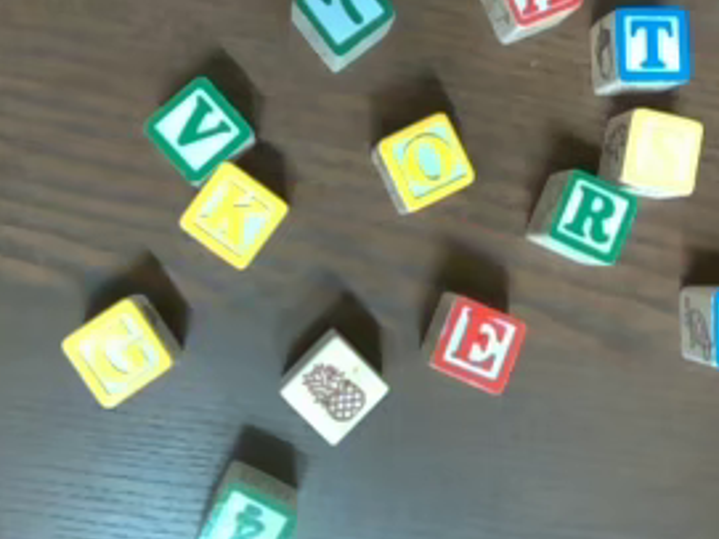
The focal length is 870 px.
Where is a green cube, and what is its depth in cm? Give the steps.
Location: (197, 128)
Endpoints: (170, 99), (224, 160)
Size in pixels = √((224 - 170)² + (160 - 99)²) = 81 px
Real size ≈ 3.1 cm
Depth = focal length × real size / size in pixels = 870 × 3.1 / 81 = 33.3 cm
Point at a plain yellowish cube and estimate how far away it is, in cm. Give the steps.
Location: (120, 351)
Endpoints: (83, 376), (162, 322)
Size in pixels = √((162 - 83)² + (376 - 322)²) = 96 px
Real size ≈ 3.4 cm
Depth = focal length × real size / size in pixels = 870 × 3.4 / 96 = 30.8 cm
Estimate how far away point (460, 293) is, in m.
0.360
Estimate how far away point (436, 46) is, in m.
0.365
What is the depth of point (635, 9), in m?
0.344
